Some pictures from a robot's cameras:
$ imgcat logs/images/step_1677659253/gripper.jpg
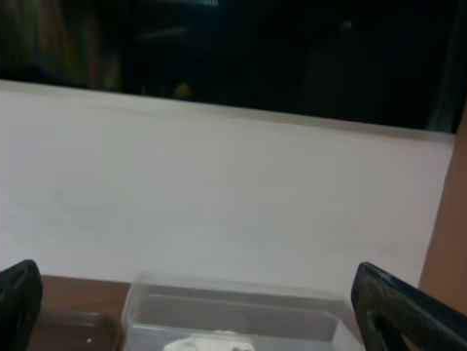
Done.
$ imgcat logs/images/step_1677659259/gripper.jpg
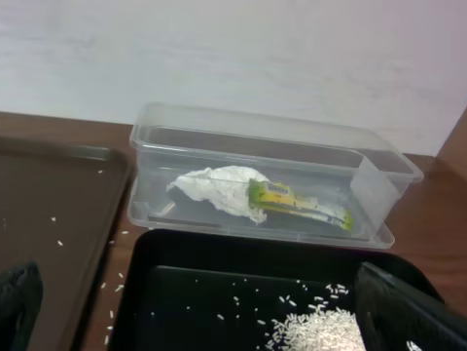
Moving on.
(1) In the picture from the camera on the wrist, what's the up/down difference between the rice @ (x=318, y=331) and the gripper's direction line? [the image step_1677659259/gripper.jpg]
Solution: 0.163 metres down
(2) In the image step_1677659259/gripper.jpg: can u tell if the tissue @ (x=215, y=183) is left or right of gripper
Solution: Right
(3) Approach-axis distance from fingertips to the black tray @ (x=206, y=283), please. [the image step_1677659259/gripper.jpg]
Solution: 0.158 metres
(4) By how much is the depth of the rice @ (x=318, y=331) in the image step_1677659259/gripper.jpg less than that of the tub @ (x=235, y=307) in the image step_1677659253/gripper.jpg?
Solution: 0.216 metres
